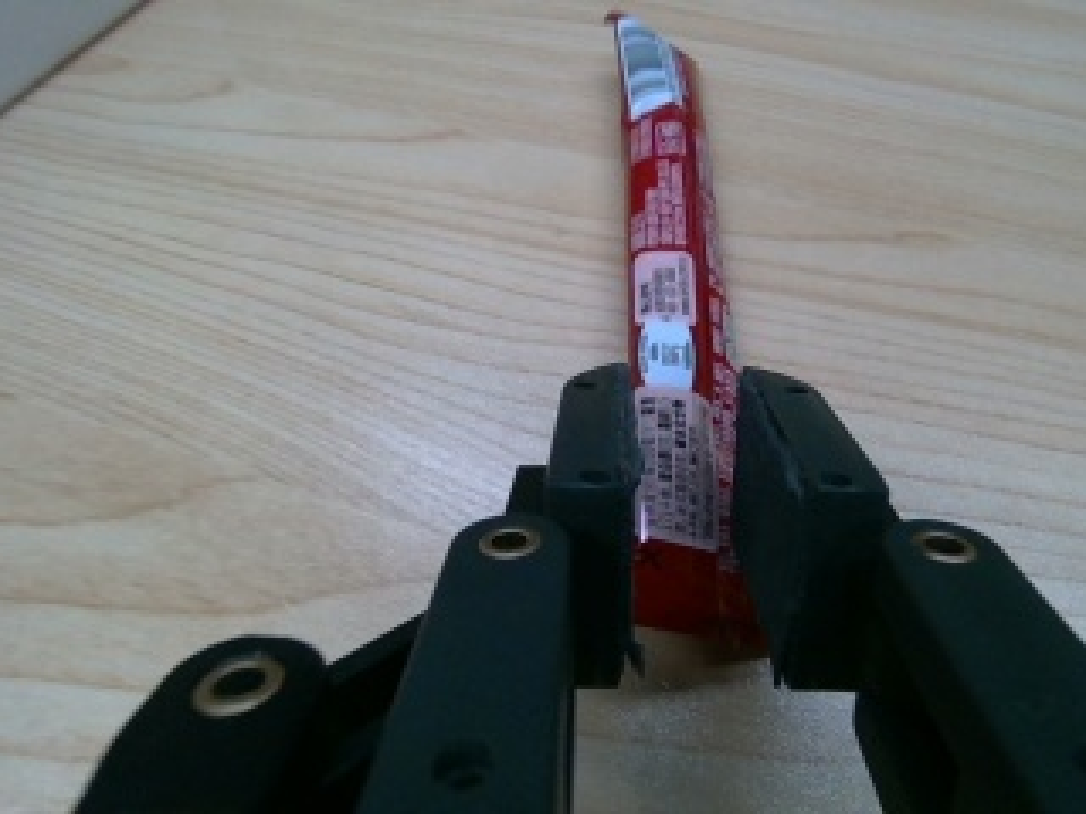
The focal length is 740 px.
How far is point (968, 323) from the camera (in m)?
0.15
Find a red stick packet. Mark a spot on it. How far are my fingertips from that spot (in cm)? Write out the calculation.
Where the fingertips would meet: at (681, 449), depth ≈ 11.2 cm
Red stick packet: at (690, 602), depth ≈ 9.2 cm
Ahead = object depth - fingertip depth = 9.2 - 11.2 = -2.0 cm
Right of the fingertips ≈ 0.0 cm
Down from the fingertips ≈ 1.8 cm
Straight-line distance = sqrt(ahead^2 + right^2 + down^2) = sqrt((-2.0)^2 + 0.0^2 + 1.8^2) = 2.7 cm
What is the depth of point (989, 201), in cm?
16.4
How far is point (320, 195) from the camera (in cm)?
16.5
